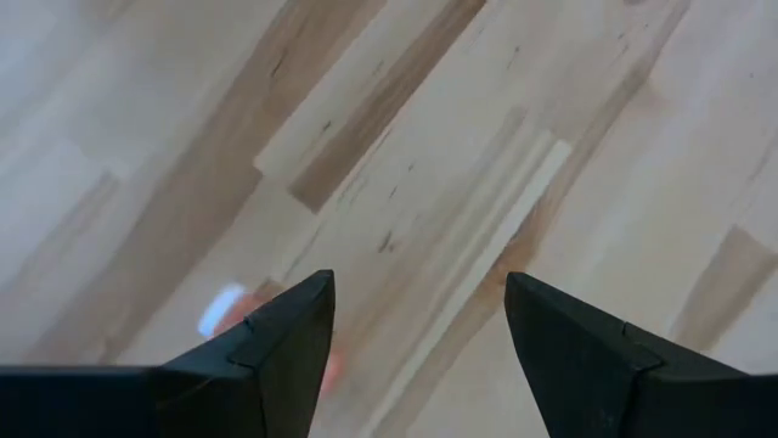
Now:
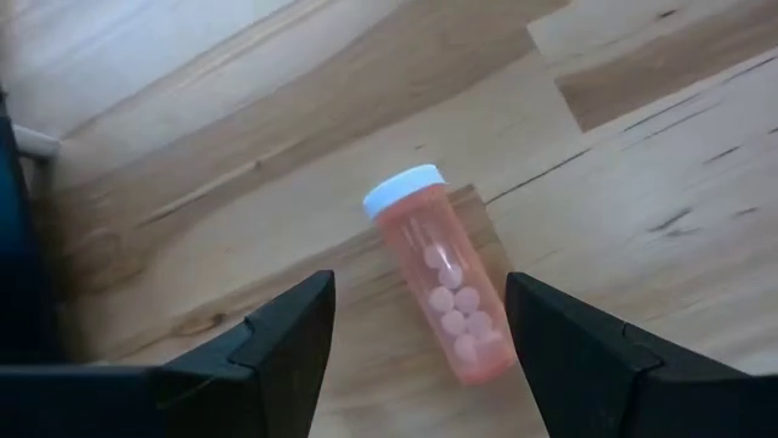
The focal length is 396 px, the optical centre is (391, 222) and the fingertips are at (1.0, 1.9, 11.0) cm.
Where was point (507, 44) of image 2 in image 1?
[243, 181]
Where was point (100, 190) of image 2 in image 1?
out of view
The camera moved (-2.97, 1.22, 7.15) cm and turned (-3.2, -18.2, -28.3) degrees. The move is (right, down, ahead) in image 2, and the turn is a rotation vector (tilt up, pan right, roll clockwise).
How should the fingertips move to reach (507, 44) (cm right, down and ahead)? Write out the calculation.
Same point in image 1: (243, 181)
Lens distortion: small
Corrected for the turn = (243, 181) rotated by (3.2, 18.2, 28.3) degrees = (410, 129)
Shift in x = 410 - 507 = -97 px
Pixels from centre = 410 - 391 = 19 px
Depth = (focal length * move right - pixels from centre * move ahead) / shift = (396 * (-2.97) - 19 * 7.15) / (-97) = (-1176.12 - 135.85) / (-97) = -1311.97 / (-97) = 13.5 cm
Right of the camera = (x - centre x) * depth / focal length = (507 - 391) * 13.5 / 396 = 4.0 cm
Down from the camera = (y - centre y) * depth / focal length = (44 - 222) * 13.5 / 396 = -6.1 cm
From the fingertips = (right, down, depth) - fingertips = (4.0, -6.1, 13.5) - (1.0, 1.9, 11.0) = (3.0, -8.0, 2.5) cm
Would closing now pinch that exact spot? no
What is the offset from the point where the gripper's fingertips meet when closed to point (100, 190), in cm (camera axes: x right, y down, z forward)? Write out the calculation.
Same point in image 1: out of view, so can't triangulate
Estimated depth ~ 16.3 cm
Right of the camera ~ -12.2 cm
Down from the camera ~ -1.3 cm
From the fingertips = (right, down, depth) - fingertips = (-12.2, -1.3, 16.3) - (1.0, 1.9, 11.0) = (-13.2, -3.2, 5.3) cm
Would closing now pinch that exact spot? no
